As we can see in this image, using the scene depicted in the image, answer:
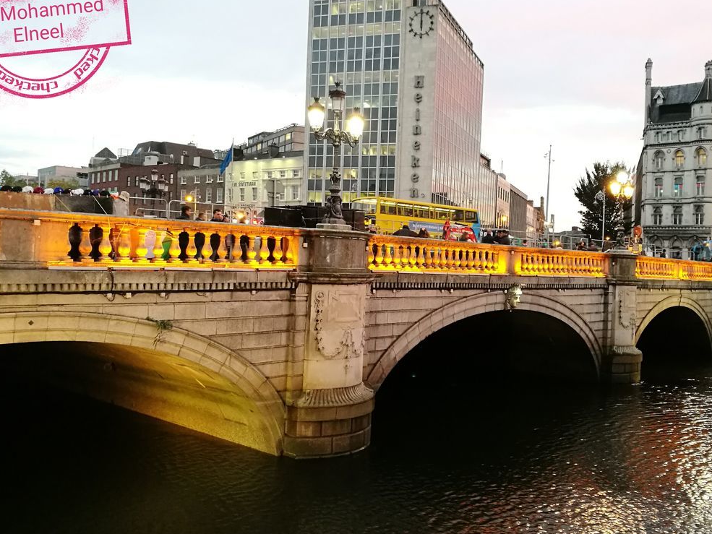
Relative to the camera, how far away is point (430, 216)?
36.1 meters

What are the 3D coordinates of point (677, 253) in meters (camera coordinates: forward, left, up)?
(66.98, -33.89, 1.44)

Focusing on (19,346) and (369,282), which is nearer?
(369,282)

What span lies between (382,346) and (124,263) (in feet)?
21.7

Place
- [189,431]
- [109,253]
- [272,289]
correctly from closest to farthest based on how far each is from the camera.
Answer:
[109,253] < [272,289] < [189,431]

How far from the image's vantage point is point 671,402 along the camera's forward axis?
847 inches

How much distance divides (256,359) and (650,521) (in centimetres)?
806

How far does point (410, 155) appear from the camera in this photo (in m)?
68.1

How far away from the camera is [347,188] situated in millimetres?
71176

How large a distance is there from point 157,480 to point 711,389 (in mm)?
20523

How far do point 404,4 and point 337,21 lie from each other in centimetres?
756

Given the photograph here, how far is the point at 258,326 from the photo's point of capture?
12601mm

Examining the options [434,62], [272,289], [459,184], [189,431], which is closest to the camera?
[272,289]

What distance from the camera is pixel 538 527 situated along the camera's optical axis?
11848 millimetres

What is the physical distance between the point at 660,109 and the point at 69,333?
242 ft

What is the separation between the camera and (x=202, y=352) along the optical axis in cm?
1171

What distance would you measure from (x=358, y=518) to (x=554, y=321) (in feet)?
40.2

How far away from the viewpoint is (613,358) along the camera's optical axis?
22955 millimetres

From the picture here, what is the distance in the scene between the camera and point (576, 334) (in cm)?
2184

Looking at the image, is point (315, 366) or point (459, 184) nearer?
point (315, 366)

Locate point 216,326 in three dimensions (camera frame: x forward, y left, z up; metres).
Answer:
(11.89, 2.51, -1.06)

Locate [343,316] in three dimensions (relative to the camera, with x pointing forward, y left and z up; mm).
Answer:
(13426, 247, -1006)

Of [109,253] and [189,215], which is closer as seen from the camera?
[109,253]
